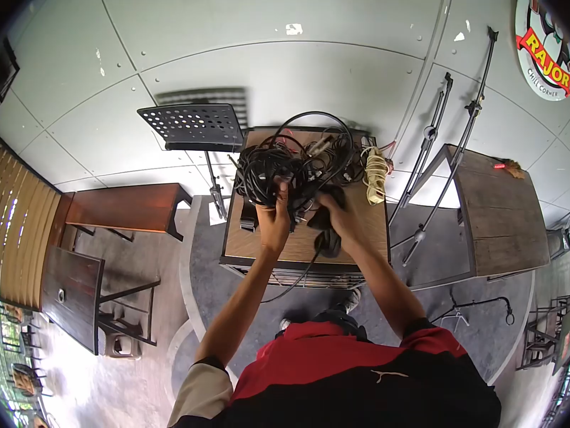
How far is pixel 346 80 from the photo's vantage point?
0.724 metres

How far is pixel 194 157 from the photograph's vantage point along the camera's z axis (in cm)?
126.3

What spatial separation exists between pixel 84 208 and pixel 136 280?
0.946 m

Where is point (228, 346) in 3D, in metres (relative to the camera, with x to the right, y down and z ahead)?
(-0.094, 0.220, 0.310)

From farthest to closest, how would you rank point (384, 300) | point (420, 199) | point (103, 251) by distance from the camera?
point (103, 251) > point (420, 199) > point (384, 300)

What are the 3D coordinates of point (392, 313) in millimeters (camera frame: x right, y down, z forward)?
(202, 184, 342)

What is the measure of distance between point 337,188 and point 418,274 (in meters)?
1.347

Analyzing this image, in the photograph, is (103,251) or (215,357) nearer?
(215,357)

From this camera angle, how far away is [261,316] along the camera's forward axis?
1.288 meters

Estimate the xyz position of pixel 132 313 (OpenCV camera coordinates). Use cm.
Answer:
(-147.6, 94.6, 156.8)

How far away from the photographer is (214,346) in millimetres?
301

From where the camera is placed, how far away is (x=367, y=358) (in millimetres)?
268

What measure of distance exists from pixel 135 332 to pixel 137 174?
4.408 ft

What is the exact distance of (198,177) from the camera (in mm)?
1466

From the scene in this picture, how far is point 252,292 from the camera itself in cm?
36.0

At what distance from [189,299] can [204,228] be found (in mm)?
559

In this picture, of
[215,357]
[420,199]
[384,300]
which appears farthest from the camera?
[420,199]

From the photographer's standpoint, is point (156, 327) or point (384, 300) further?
point (156, 327)

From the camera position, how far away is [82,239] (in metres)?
1.693

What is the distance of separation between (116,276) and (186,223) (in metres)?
1.071

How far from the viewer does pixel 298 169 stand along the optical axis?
1.308 feet

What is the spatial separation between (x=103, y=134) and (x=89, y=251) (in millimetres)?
1409
